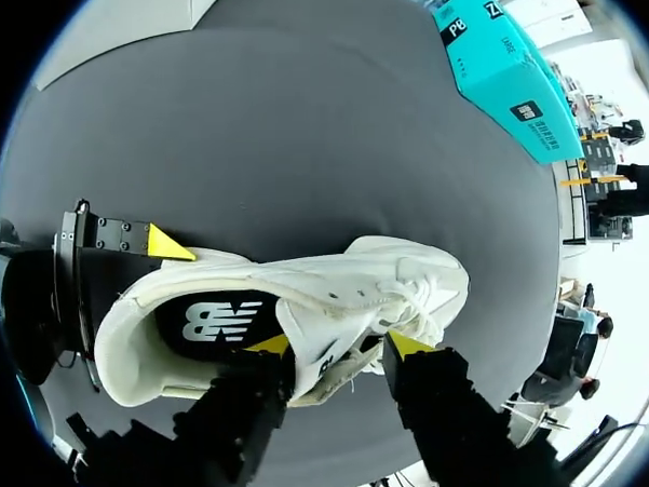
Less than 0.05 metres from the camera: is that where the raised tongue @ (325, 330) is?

No.

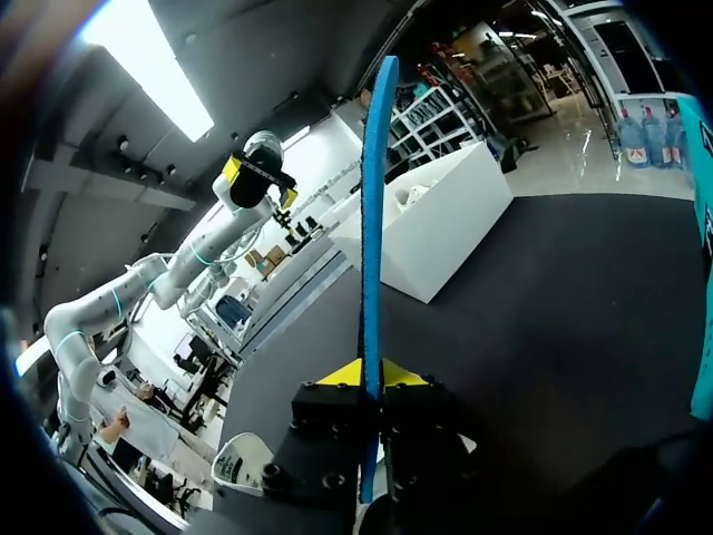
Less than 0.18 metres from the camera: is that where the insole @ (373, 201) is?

Yes.

